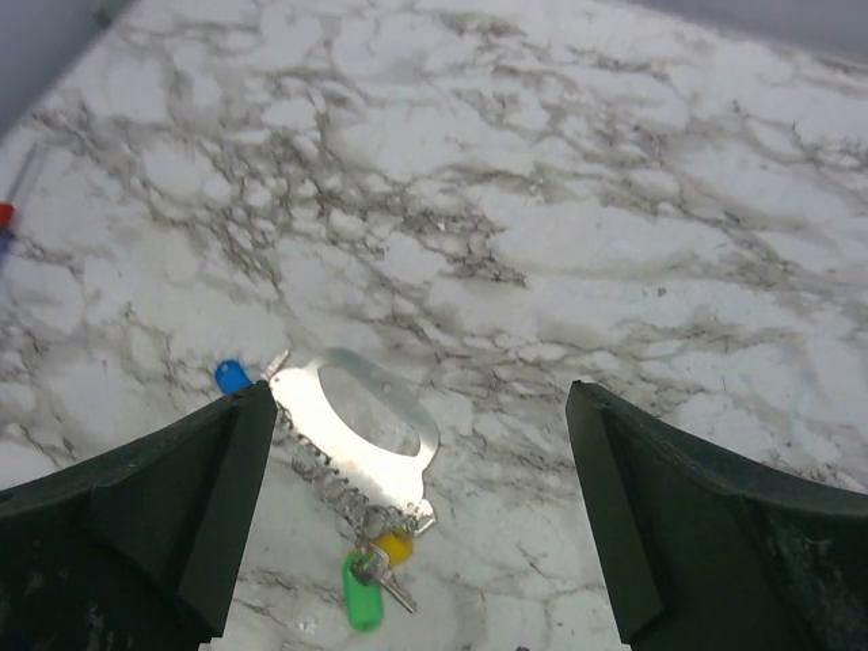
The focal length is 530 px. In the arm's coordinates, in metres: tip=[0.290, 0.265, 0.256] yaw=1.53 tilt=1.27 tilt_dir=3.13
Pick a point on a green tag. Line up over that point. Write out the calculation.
Green tag: at (362, 600)
Where the gripper would land: (465, 493)
Offset right in the image ≈ -0.070 m
Offset up in the image ≈ -0.068 m
Image right, in the arm's axes = (cos(yaw), sin(yaw)) = (cos(1.53), sin(1.53)) = (0.041, 0.999)
Image up, in the arm's axes = (-sin(yaw), cos(yaw)) = (-0.999, 0.041)
Move = offset right × image right + offset up × image up = -0.070 × (0.041, 0.999) + (-0.068) × (-0.999, 0.041) = (0.065, -0.073) m
Target = tip + move = (0.290, 0.265) + (0.065, -0.073) = (0.355, 0.192) m
Distance to move = √(0.065² + (-0.073)²) = 0.098 m
Lined up before moving (within 0.02 m)? 0.098 ≥ 0.02, so no
